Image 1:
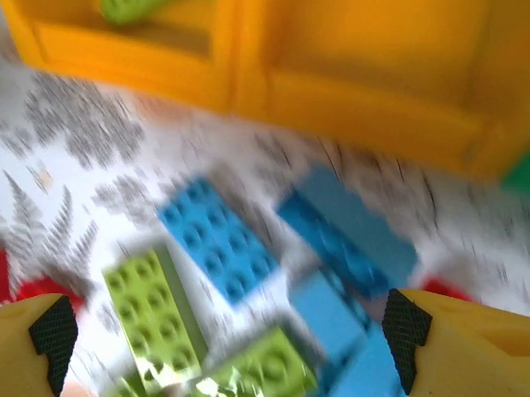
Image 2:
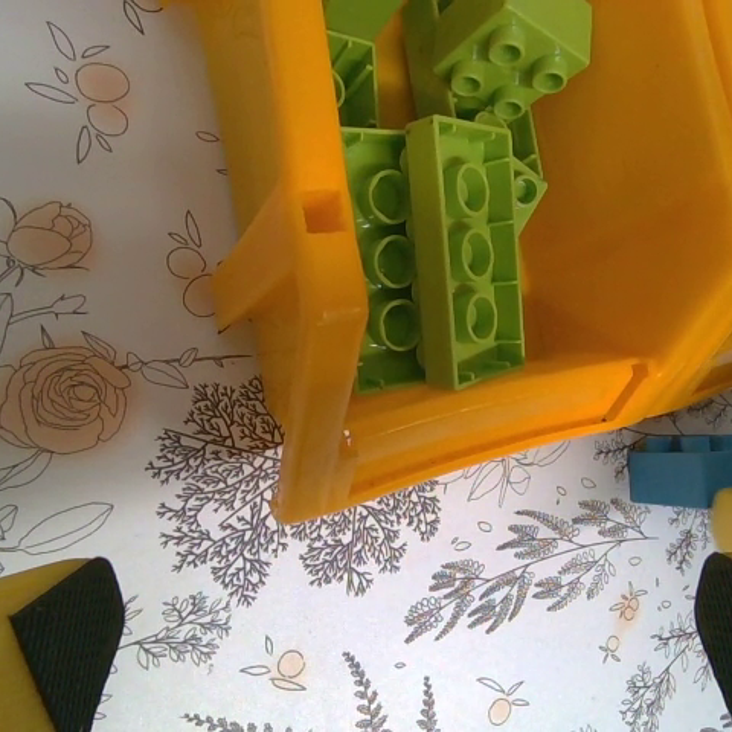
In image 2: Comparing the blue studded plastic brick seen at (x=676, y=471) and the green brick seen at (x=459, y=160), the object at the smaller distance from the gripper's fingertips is the green brick.
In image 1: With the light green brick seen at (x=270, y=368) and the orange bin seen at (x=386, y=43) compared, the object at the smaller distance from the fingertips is the light green brick.
